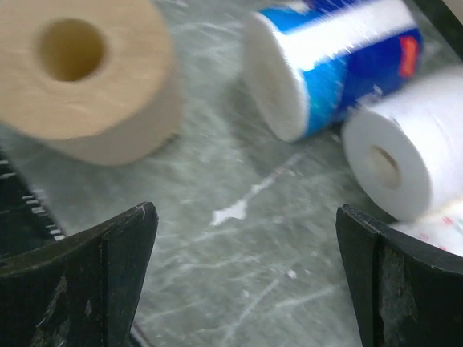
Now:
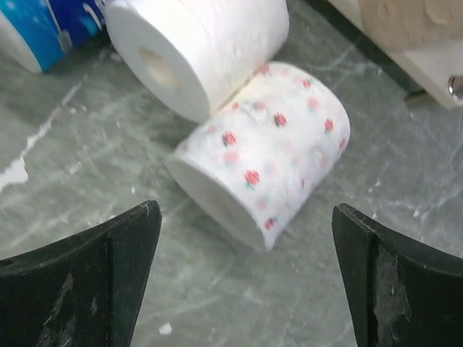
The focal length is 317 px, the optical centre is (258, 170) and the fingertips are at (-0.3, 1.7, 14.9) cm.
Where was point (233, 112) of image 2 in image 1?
[446, 226]
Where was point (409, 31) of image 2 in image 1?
out of view
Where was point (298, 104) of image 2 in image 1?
out of view
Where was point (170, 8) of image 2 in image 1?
[427, 129]
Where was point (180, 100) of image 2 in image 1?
[385, 193]
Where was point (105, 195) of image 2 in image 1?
[292, 250]
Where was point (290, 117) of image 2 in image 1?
out of view
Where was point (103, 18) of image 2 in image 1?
[352, 114]
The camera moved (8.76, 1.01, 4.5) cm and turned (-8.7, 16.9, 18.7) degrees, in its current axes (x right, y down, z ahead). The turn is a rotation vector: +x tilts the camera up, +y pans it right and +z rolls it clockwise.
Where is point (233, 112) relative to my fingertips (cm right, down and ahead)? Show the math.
Match in image 1: (446, 226)
Lens distortion: small
Corrected for the turn = (446, 226) rotated by (8.7, -16.9, -18.7) degrees = (336, 133)
Disparity in x = 336 - 233 = 103 px
Pixels from centre = 336 - 258 = 78 px
Depth = (focal length * move right - pixels from centre * move ahead) / disparity = (317 * 8.76 - 78 * 4.5) / 103 = (2776.92 - 351) / 103 = 2425.92 / 103 = 23.6 cm
Right of the camera = (x - centre x) * depth / focal length = (233 - 258) * 23.6 / 317 = -1.9 cm
Down from the camera = (y - centre y) * depth / focal length = (112 - 170) * 23.6 / 317 = -4.3 cm
From the fingertips = (right, down, depth) - fingertips = (-1.9, -4.3, 23.6) - (-0.3, 1.7, 14.9) = (-1.6, -6.0, 8.7) cm
Between the fingers? no
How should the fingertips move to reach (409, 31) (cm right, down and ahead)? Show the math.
Match in image 1: out of view, so can't triangulate
Estimated depth: about 30.8 cm
Right of the camera: about 14.9 cm
Down from the camera: about -13.7 cm
From the fingertips = (right, down, depth) - fingertips = (14.9, -13.7, 30.8) - (-0.3, 1.7, 14.9) = (15.2, -15.4, 15.9) cm
Between the fingers? no
